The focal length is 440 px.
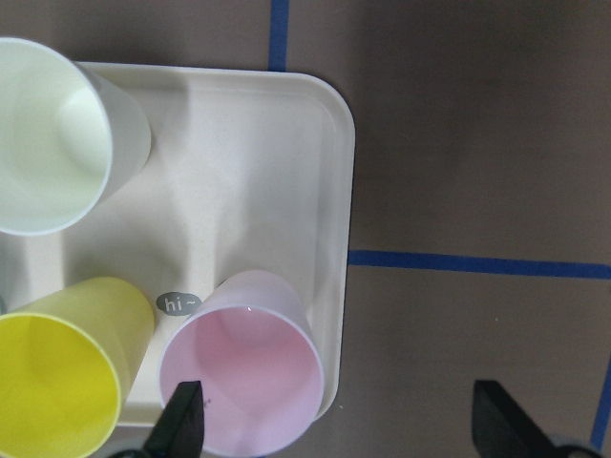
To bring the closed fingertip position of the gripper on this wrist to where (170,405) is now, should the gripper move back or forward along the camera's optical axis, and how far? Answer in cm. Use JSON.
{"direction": "back", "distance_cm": 3.4}

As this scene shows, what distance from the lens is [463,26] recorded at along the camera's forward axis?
0.249m

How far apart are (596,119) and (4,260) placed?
367 mm

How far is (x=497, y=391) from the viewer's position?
0.442ft

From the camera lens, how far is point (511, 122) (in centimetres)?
26.2

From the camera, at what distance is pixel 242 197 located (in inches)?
10.48

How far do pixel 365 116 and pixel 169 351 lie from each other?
16.6cm

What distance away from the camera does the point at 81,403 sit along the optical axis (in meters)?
0.242

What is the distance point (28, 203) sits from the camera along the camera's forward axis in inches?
8.13

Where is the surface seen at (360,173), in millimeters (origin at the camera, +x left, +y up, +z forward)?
(-32, 35, 267)

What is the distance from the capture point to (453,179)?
269mm

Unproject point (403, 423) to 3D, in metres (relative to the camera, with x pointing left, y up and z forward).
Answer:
(-0.066, -0.133, 0.306)

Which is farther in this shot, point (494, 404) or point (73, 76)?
point (73, 76)

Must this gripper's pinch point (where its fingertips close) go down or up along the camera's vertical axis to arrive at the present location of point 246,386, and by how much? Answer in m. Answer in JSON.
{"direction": "down", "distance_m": 0.035}

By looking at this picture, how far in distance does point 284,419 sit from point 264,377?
45mm

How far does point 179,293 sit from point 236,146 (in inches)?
3.90

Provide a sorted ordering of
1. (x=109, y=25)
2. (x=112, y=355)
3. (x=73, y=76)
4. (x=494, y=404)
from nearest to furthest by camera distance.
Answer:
(x=494, y=404) < (x=112, y=355) < (x=73, y=76) < (x=109, y=25)

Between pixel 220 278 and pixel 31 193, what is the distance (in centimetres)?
11.2

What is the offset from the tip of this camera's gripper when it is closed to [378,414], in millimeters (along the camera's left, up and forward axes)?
(-36, -69, 144)

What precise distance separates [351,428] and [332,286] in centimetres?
10.7

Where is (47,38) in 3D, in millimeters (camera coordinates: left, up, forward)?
(145, 107, 245)

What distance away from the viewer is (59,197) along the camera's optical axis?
22.3 cm

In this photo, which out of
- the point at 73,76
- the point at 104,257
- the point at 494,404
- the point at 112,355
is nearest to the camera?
the point at 494,404

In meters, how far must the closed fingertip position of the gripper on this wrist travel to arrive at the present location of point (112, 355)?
0.111

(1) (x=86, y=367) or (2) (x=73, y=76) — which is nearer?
(2) (x=73, y=76)

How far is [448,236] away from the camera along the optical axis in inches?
10.89

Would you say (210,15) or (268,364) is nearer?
(210,15)
